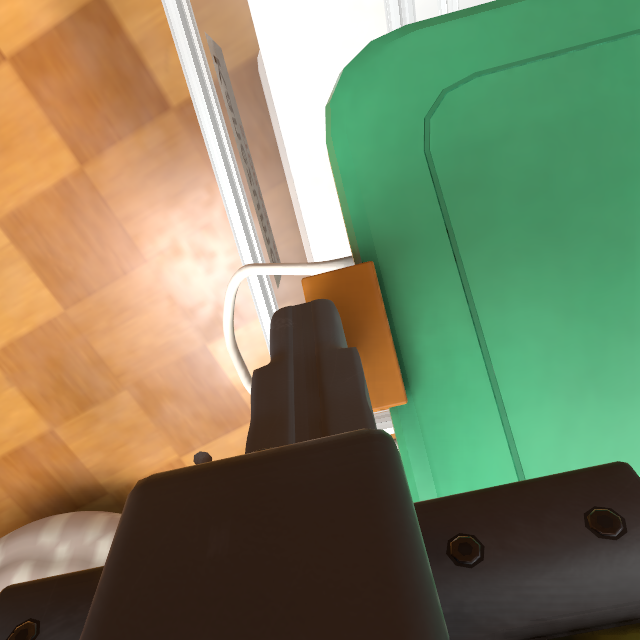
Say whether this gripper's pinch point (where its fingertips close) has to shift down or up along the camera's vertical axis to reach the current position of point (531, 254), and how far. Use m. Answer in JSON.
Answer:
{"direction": "up", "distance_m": 0.029}

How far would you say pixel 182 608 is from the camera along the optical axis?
42 millimetres

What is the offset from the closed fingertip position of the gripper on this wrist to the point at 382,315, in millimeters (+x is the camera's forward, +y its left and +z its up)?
(8, -24, 8)

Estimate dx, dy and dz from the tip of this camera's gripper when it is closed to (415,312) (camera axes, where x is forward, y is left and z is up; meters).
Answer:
(0.012, -0.035, 0.009)

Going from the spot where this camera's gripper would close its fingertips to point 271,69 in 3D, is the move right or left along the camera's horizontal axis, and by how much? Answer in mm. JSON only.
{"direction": "left", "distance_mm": 33}

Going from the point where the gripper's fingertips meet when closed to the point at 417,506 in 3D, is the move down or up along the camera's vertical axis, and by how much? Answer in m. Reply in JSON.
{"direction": "down", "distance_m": 0.020}

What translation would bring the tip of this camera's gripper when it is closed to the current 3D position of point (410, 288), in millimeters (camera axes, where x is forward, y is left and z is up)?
(14, -34, 17)

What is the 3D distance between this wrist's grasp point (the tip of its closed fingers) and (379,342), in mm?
23

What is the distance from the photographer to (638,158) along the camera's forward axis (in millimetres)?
172

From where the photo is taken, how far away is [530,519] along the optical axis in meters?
0.07

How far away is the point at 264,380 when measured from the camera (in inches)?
4.74

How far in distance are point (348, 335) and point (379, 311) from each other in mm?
13

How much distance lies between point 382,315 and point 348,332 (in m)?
0.01

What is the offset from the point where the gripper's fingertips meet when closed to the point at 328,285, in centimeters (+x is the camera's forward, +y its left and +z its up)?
(1.2, -0.5, 1.8)

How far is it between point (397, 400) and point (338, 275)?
4.7cm

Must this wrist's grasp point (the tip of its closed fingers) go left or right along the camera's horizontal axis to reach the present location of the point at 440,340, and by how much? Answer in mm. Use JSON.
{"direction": "right", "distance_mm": 43}

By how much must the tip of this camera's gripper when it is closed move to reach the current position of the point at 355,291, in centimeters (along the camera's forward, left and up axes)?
(1.1, -1.5, 1.6)

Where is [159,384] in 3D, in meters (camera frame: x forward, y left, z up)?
(0.740, 0.241, -0.097)

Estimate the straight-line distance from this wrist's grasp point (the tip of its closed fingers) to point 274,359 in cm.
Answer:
3.2

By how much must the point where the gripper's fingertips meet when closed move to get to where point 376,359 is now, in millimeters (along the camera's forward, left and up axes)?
(5, -21, -7)
